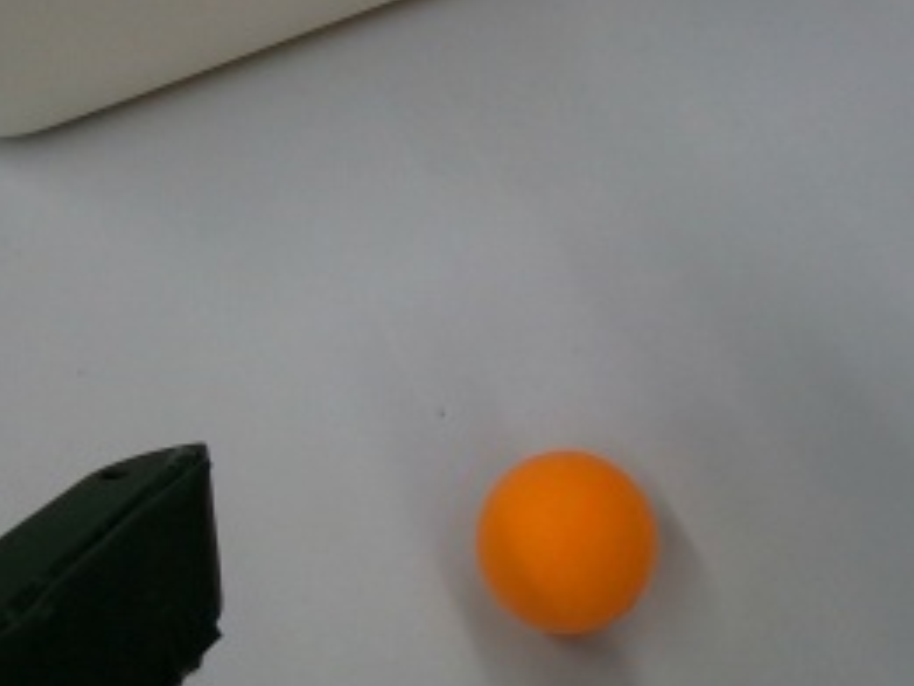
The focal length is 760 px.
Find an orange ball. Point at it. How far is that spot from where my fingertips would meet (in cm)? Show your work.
Where the fingertips would meet: at (570, 457), depth ~ 11.2 cm
Orange ball: at (565, 540), depth ~ 15.3 cm
Ahead = object depth - fingertip depth = 15.3 - 11.2 = 4.1 cm
Right of the fingertips ~ 0.2 cm
Down from the fingertips ~ 1.9 cm
Distance = sqrt(ahead**2 + right**2 + down**2) = sqrt(4.1**2 + 0.2**2 + 1.9**2) = 4.5 cm
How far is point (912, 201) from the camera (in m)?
0.232
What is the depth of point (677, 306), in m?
0.219
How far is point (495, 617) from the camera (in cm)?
18.4
